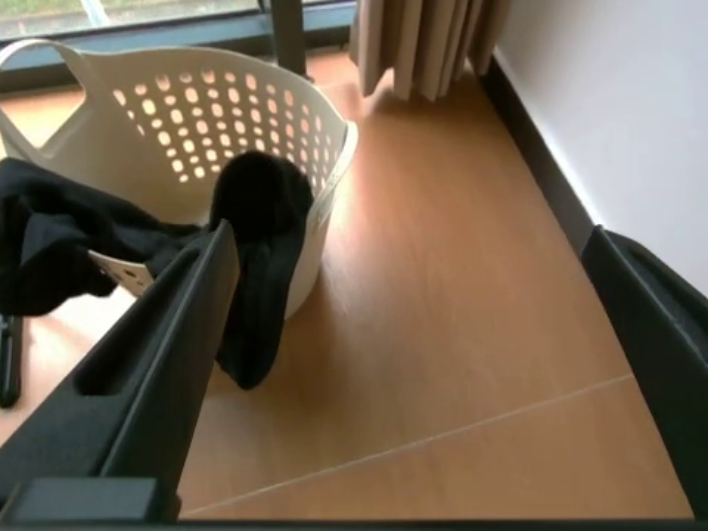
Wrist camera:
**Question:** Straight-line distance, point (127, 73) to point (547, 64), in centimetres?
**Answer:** roughly 72.2 centimetres

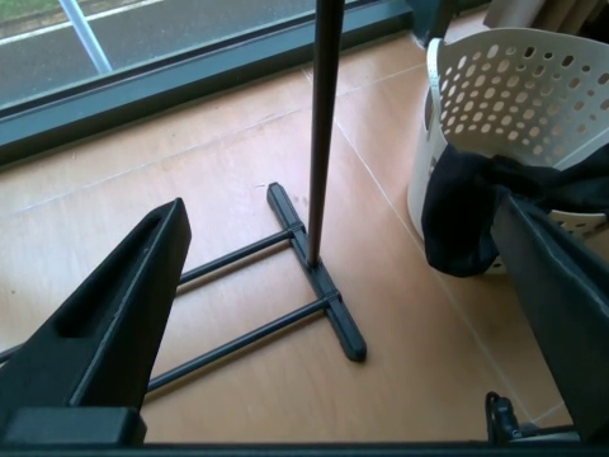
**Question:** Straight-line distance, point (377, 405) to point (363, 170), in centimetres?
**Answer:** roughly 48.9 centimetres

